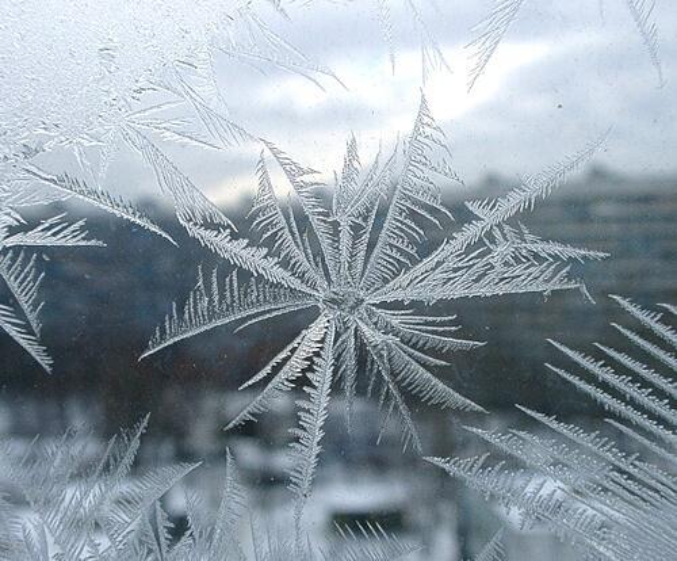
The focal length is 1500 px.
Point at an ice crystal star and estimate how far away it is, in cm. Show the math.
Position in the image: (362, 278)
Edges: (159, 327), (597, 254)
Apparent size = sqrt((597 - 159)^2 + (327 - 254)^2) = 444 px
Actual size: about 8.0 cm
Depth = focal length * actual size / apparent size = 1500 * 8.0 / 444 = 27.0 cm
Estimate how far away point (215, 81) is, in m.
0.276
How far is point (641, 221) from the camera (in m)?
0.264
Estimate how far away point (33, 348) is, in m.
0.273
